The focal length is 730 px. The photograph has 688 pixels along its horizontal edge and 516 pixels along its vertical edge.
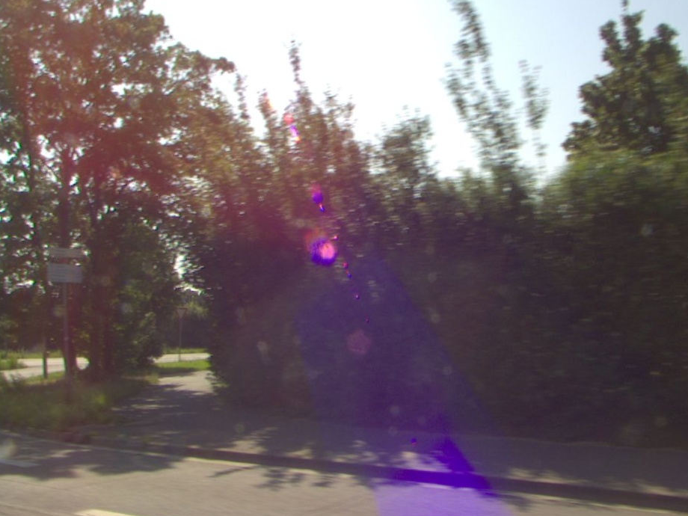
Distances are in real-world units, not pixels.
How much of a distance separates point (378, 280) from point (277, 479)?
4.64m

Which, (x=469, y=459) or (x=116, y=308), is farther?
(x=116, y=308)

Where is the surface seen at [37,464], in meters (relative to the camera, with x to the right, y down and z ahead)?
(-4.09, 2.66, 9.76)

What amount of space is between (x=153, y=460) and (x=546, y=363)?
5.70 metres

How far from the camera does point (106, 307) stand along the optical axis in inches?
971

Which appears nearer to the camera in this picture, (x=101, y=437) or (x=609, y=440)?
(x=609, y=440)

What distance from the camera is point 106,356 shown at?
25.4 meters

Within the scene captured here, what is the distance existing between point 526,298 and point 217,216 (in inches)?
299

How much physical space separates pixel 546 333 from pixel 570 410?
110cm

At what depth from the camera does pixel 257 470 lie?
9360mm

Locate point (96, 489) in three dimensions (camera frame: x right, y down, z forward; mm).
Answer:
(-2728, 2446, 7970)

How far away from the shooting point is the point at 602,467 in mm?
8243

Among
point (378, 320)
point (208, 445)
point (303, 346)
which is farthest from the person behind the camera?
point (303, 346)

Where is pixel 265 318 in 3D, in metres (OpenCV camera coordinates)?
(-1.54, 1.17, 14.65)

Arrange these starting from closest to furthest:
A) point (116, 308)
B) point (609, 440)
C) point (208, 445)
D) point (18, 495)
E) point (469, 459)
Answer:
1. point (18, 495)
2. point (469, 459)
3. point (609, 440)
4. point (208, 445)
5. point (116, 308)

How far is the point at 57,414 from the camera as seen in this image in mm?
13758

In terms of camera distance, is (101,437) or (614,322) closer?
(614,322)

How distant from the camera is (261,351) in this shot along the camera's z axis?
14.0 m

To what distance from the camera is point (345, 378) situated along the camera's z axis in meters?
12.1

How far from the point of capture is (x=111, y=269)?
72.4ft

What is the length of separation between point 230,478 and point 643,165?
683 centimetres

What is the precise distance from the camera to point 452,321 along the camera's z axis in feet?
36.4

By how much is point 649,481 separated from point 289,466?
4.50 m
